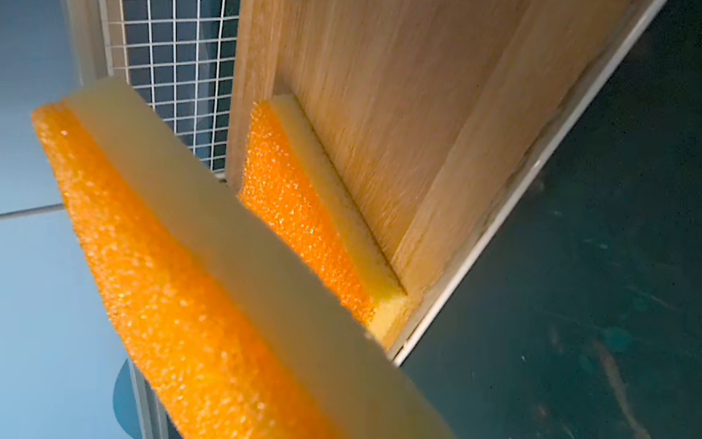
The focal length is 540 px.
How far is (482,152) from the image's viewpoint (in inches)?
6.74

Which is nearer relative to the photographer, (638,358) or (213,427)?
(213,427)

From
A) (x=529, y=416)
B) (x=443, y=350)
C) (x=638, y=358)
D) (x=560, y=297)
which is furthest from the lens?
(x=443, y=350)

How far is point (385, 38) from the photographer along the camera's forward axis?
0.201m

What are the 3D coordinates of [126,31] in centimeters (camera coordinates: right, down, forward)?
(-13.0, -10.1, 32.6)

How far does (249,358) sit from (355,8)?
0.161m

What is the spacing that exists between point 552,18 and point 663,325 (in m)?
0.079

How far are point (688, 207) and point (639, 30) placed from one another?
4.0 cm

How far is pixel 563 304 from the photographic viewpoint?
16.5cm

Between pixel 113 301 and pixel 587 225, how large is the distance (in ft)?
0.411

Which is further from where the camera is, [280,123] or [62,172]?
[280,123]

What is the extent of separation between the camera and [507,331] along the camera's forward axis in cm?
18.9

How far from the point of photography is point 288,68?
271 millimetres

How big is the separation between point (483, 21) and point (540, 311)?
0.280ft

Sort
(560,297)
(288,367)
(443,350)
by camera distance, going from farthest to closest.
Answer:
(443,350)
(560,297)
(288,367)

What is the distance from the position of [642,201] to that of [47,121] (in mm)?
140

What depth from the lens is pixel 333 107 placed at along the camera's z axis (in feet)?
0.791

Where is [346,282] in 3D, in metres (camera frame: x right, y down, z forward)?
(-0.002, 0.024, 0.219)

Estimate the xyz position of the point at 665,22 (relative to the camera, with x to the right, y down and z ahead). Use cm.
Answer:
(7.1, -4.1, 12.4)

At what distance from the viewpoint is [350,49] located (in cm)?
22.1

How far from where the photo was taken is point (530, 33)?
0.482ft

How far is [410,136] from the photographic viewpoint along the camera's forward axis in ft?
0.655
